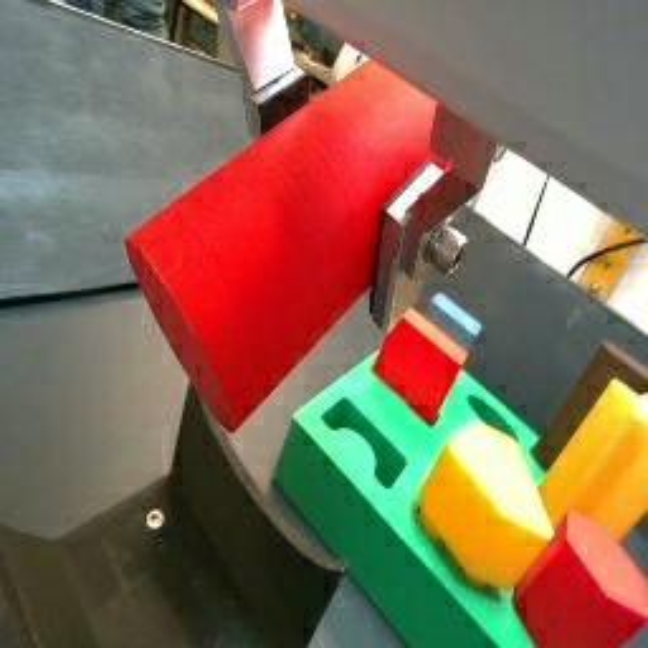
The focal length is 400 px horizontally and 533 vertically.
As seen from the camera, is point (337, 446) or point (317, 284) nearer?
point (317, 284)

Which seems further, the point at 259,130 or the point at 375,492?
the point at 375,492

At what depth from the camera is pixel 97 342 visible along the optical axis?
1.047ft

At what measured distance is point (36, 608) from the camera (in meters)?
0.163

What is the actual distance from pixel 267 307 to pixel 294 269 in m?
0.010

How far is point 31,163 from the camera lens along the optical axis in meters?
0.329

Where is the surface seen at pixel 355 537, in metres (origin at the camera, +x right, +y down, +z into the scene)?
(0.026, 0.108, 0.264)

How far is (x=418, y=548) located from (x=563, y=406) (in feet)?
0.660

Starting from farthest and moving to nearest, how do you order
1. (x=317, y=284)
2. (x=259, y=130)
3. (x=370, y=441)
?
(x=370, y=441), (x=259, y=130), (x=317, y=284)

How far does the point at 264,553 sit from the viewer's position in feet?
0.695

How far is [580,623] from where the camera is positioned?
0.696 feet

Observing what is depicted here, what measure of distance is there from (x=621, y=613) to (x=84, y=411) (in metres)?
0.333

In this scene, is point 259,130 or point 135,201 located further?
point 135,201

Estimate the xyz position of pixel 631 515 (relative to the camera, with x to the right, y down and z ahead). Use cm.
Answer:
(20.6, 9.4, 25.6)

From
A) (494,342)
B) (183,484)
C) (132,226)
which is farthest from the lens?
(494,342)

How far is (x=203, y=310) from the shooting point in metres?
0.092

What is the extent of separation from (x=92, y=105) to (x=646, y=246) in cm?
66.0

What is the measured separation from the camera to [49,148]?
341 mm

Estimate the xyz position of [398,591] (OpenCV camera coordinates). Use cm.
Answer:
(5.2, 12.8, 25.1)

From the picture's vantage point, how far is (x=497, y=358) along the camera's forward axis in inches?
21.00

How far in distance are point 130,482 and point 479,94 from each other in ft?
0.862

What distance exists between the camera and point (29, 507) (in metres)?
0.219

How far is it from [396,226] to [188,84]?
0.446 meters
